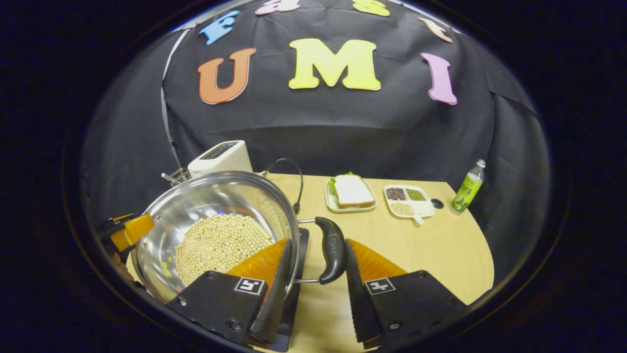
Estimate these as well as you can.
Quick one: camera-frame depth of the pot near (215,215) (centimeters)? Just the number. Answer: 23.8
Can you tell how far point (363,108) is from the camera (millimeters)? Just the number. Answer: 556
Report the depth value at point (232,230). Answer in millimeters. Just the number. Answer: 215
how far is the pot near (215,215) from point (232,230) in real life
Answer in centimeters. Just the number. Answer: 5.6
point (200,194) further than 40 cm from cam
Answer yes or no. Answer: No
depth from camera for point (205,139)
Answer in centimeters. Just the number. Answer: 65.8
